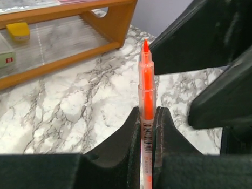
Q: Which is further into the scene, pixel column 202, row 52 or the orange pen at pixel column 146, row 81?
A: pixel column 202, row 52
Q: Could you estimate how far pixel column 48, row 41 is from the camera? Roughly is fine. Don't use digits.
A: sixty-one centimetres
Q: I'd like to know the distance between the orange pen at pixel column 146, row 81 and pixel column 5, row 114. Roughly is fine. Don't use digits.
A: forty-one centimetres
